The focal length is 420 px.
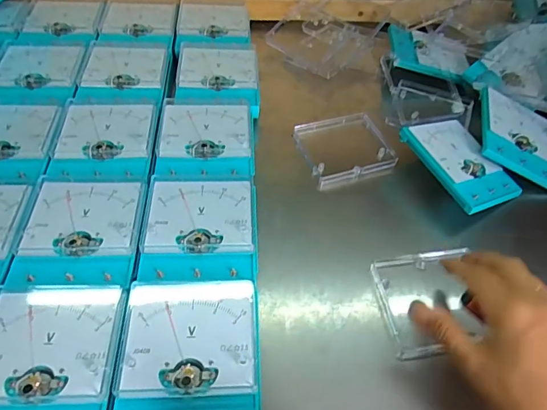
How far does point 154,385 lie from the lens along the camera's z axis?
11.41 inches

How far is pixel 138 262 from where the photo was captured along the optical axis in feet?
1.15

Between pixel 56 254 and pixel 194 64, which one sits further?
pixel 194 64

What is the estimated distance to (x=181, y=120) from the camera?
45.8 centimetres

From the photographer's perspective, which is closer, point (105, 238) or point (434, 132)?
point (105, 238)

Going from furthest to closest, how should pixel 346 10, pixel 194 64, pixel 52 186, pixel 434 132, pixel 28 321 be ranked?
pixel 346 10 → pixel 194 64 → pixel 434 132 → pixel 52 186 → pixel 28 321

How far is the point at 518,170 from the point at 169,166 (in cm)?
37.4

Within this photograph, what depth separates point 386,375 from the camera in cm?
33.8

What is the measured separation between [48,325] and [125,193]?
13.2 cm

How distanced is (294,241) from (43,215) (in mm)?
229

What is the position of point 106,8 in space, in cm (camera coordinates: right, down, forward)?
(-23.4, -27.5, 58.4)

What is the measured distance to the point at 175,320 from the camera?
0.32 m

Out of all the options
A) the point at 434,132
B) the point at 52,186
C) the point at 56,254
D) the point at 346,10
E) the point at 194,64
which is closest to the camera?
the point at 56,254

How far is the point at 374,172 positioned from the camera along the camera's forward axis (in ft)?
1.54

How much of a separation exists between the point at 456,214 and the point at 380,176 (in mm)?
89

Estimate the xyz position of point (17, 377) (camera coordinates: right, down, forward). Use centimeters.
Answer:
(-17.6, 11.9, 28.9)

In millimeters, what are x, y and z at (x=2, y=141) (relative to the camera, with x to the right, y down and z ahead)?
(-274, -64, 424)

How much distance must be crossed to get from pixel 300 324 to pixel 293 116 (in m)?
0.27

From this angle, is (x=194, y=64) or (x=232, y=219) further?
(x=194, y=64)

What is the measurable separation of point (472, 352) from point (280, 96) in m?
0.38

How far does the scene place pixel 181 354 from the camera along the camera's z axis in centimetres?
30.3

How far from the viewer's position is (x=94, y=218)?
0.37 metres

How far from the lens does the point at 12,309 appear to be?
1.044 ft
